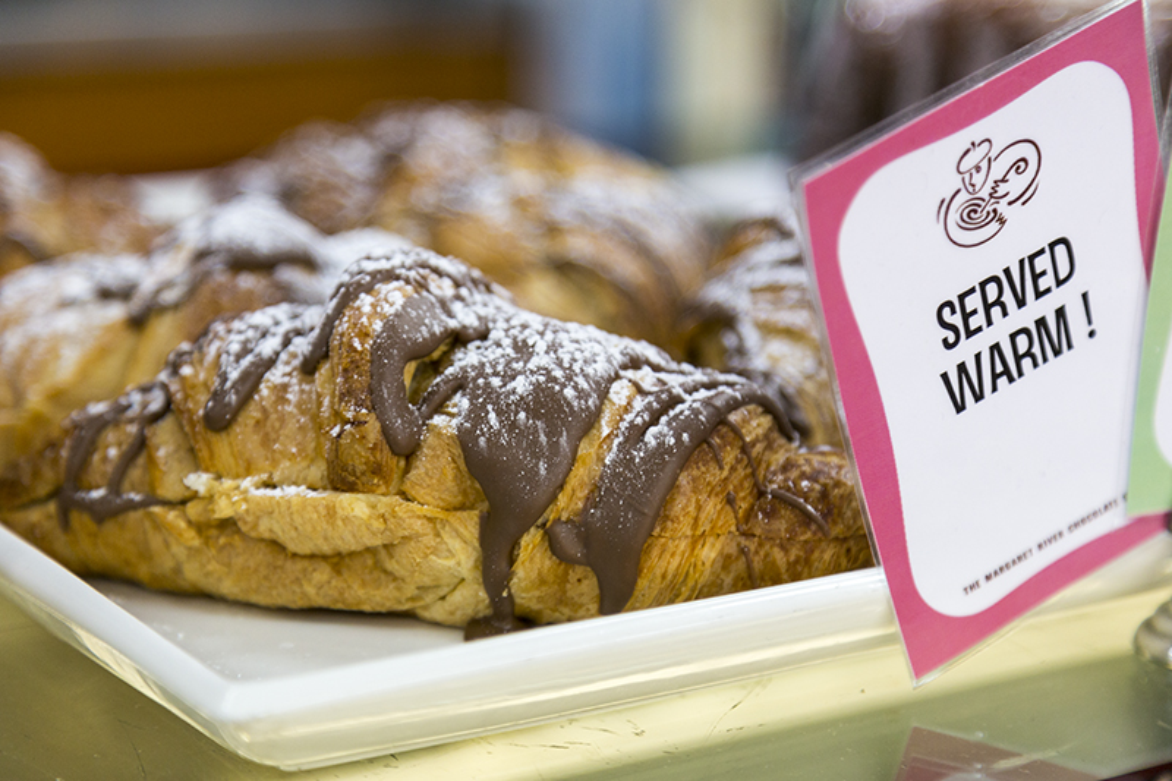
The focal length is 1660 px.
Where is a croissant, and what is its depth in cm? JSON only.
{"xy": [501, 208], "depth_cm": 36.9}
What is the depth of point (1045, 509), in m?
0.223
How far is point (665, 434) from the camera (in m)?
0.235
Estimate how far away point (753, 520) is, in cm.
24.2
